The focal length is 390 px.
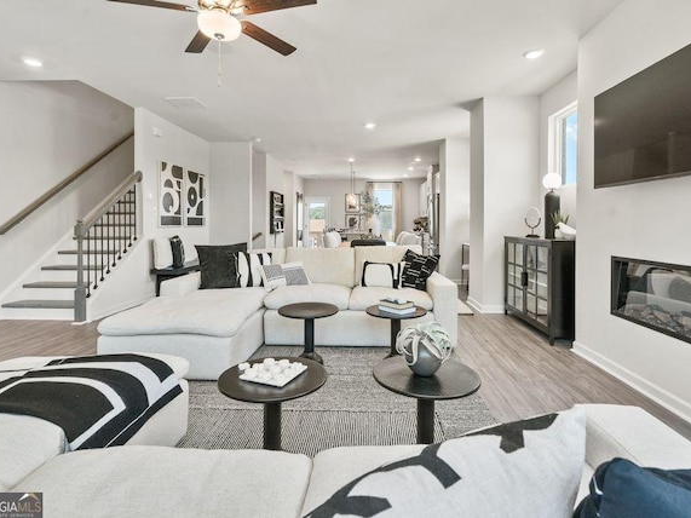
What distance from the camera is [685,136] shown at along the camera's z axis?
213 centimetres

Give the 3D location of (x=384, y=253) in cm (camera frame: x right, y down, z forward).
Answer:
(44, -6, 434)

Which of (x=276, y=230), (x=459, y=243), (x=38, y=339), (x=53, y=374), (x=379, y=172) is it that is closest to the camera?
(x=53, y=374)

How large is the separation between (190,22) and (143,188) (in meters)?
2.95

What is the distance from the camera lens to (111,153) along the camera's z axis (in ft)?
20.7

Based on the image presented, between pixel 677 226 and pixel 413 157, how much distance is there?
701 centimetres

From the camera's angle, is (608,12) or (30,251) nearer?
(608,12)

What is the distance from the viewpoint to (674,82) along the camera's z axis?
2.21 meters

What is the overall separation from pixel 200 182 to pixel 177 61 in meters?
3.51

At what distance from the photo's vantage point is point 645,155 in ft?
7.95

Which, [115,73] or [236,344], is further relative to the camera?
[115,73]

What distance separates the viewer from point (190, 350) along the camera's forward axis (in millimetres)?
2761

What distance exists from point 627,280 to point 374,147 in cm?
577

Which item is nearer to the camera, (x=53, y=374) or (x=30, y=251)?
(x=53, y=374)

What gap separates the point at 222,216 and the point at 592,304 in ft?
20.6

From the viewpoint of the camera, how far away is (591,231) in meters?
3.16

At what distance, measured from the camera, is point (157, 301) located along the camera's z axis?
3.25 metres

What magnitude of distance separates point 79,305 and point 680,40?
573 centimetres

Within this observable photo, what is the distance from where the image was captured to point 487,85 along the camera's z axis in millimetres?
4384

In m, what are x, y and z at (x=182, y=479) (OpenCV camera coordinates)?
(-0.38, 0.52, 0.92)

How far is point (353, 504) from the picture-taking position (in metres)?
0.51

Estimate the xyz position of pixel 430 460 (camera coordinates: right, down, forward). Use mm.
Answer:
(130, 307, 588)

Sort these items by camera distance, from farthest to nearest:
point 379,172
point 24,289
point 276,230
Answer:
1. point 379,172
2. point 276,230
3. point 24,289
